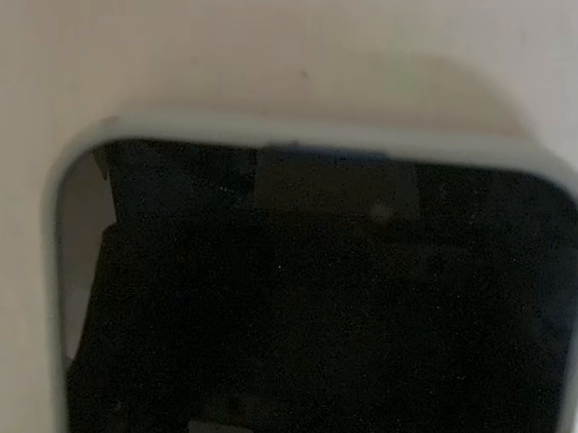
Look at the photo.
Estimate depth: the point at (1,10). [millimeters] ~81 mm.
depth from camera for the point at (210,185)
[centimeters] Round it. ~8 cm.
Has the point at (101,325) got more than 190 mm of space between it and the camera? No.
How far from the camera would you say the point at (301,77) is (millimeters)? ~82 mm.
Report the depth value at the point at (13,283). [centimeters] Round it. ~9 cm.
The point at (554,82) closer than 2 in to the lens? No.
